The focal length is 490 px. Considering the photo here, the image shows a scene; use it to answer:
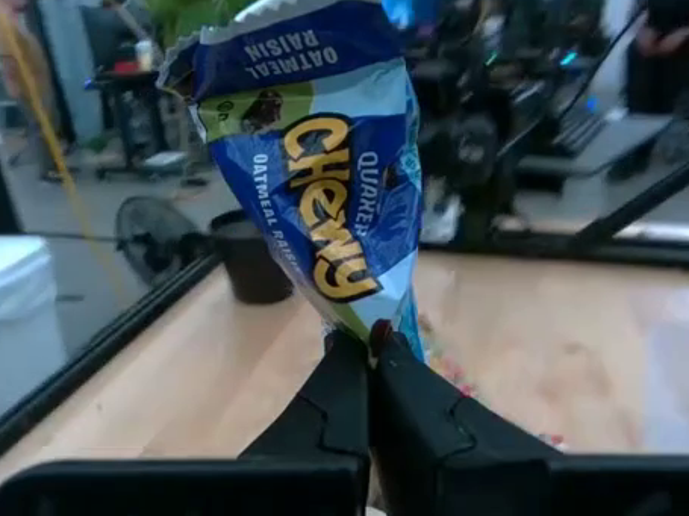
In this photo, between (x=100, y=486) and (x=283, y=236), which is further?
(x=283, y=236)

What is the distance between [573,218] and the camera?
80.2 centimetres

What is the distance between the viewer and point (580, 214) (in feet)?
2.72

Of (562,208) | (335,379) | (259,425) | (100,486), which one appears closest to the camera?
(100,486)

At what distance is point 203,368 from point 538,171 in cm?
72.2

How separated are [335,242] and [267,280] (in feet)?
1.66

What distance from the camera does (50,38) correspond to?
3.97m

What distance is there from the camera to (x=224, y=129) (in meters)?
0.09

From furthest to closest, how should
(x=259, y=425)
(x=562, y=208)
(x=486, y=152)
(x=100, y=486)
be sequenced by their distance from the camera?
1. (x=562, y=208)
2. (x=486, y=152)
3. (x=259, y=425)
4. (x=100, y=486)

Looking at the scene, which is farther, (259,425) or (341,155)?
(259,425)

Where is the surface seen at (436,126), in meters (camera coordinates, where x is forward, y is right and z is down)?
(0.544, 0.100, -0.144)

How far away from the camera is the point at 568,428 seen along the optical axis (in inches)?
16.11

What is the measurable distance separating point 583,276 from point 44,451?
2.083 feet

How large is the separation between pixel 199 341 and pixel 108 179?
4.43m

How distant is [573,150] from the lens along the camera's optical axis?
0.95m

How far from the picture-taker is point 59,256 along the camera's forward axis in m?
2.92

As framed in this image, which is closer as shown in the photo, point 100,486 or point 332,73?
point 100,486

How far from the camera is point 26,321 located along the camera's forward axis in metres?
1.40

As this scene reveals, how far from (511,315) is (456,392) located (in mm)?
527

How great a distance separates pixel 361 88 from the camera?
3.49 inches

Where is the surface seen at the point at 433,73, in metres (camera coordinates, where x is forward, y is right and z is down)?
(0.546, 0.097, -0.203)

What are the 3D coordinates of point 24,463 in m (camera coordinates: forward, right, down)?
(0.377, -0.260, 0.168)

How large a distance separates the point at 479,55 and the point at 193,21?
12.94 inches
